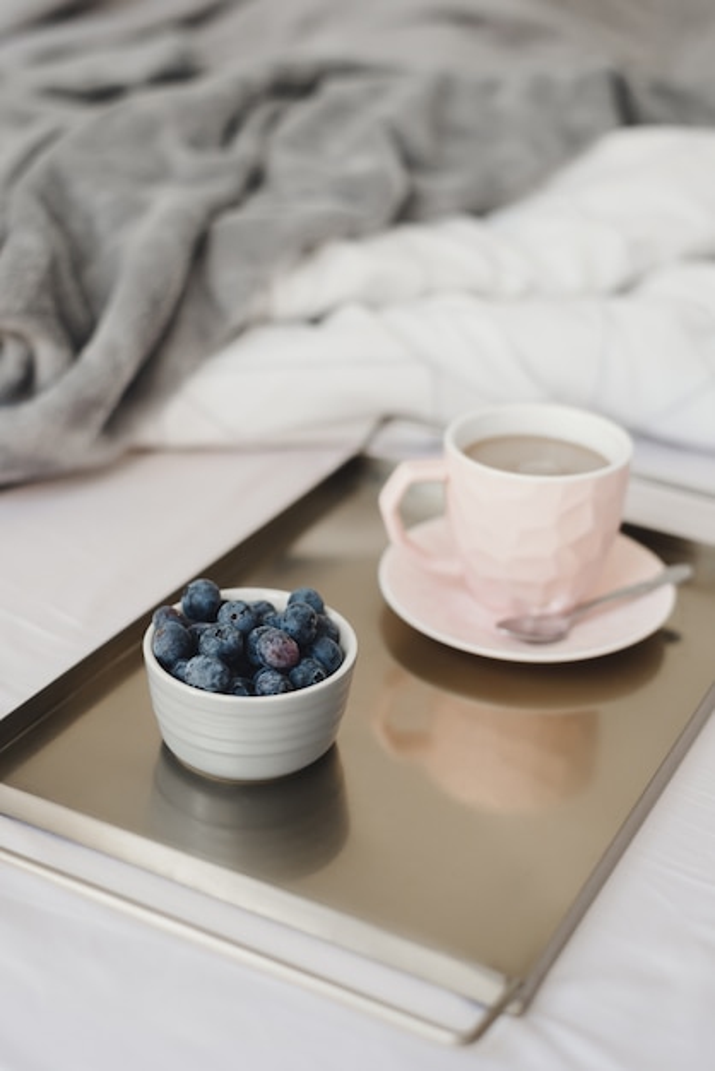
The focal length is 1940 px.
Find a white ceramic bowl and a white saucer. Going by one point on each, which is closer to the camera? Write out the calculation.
White ceramic bowl: at (250, 717), depth ≈ 80.5 cm
White saucer: at (478, 623), depth ≈ 95.8 cm
Comparison: 80.5 < 95.8
Answer: white ceramic bowl
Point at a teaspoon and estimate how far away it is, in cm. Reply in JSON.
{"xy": [567, 618], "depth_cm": 95.4}
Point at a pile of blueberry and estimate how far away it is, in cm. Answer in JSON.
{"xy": [247, 642], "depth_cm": 83.4}
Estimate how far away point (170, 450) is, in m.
1.18
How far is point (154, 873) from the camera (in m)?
0.79
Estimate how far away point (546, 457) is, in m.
0.97
